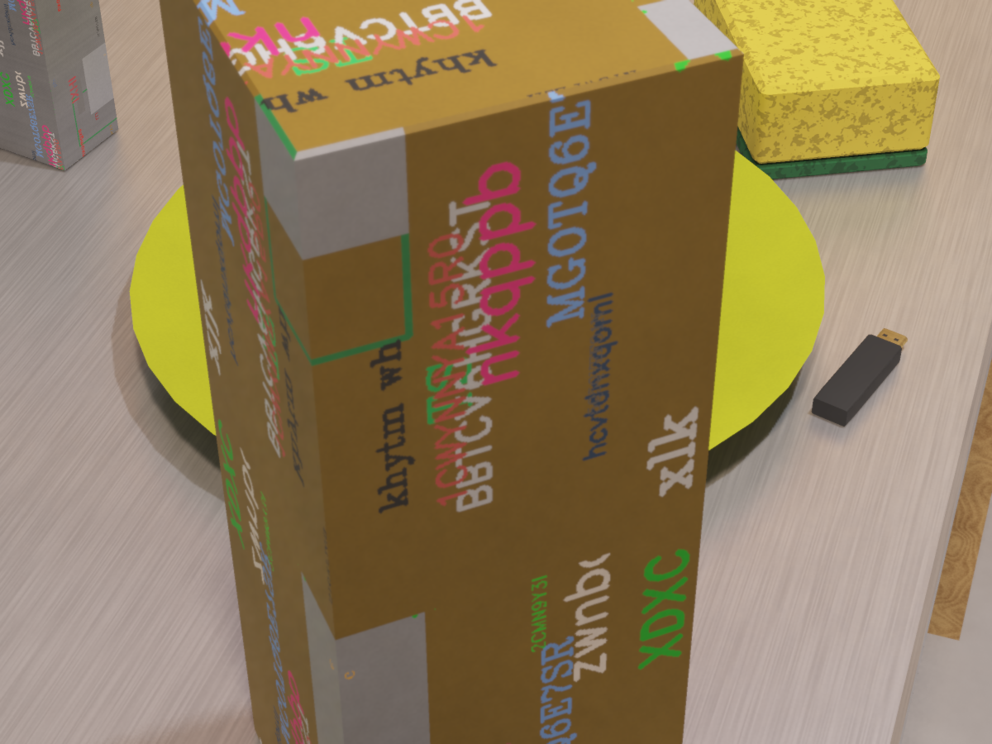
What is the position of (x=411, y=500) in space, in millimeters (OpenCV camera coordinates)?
(-14, 22, 326)

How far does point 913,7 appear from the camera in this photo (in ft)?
2.38

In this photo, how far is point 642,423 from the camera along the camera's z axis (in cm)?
33.8

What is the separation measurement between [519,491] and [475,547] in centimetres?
1.3

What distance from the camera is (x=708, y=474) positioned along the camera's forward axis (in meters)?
0.53

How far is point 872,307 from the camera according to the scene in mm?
587

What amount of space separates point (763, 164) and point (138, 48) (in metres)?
0.23

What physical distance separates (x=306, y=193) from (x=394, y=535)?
0.07 metres

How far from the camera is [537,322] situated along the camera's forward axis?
31.3cm

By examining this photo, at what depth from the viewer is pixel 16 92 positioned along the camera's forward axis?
24.93 inches

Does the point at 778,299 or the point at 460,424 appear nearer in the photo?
the point at 460,424

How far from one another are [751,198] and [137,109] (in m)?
0.22

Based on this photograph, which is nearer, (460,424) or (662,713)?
(460,424)

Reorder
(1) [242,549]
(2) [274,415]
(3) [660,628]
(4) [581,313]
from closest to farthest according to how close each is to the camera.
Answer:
(4) [581,313]
(2) [274,415]
(3) [660,628]
(1) [242,549]

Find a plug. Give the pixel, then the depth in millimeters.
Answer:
(859, 377), 552 millimeters

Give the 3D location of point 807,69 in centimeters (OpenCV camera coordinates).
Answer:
(10.0, -9.8, 62.4)

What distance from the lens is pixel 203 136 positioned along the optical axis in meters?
0.33

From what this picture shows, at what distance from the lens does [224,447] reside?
0.40m
